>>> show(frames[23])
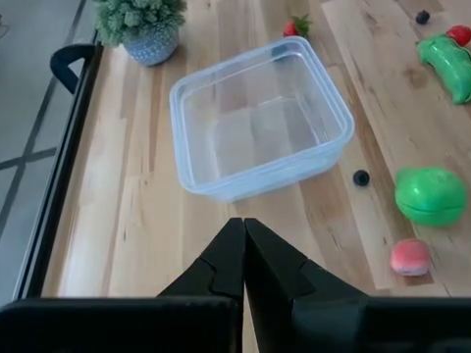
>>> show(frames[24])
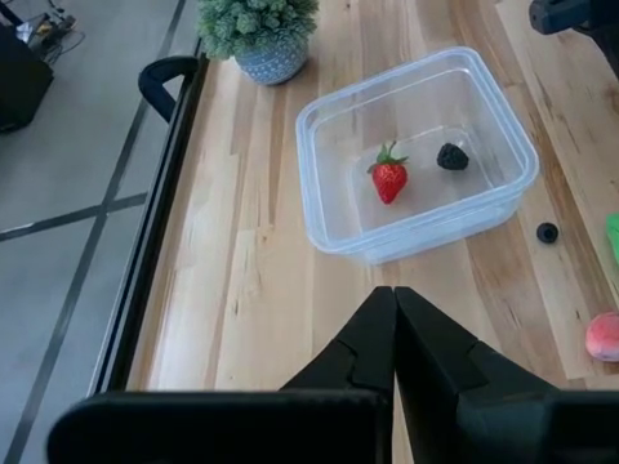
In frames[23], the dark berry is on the right.
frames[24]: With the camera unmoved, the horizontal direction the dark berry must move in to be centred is left.
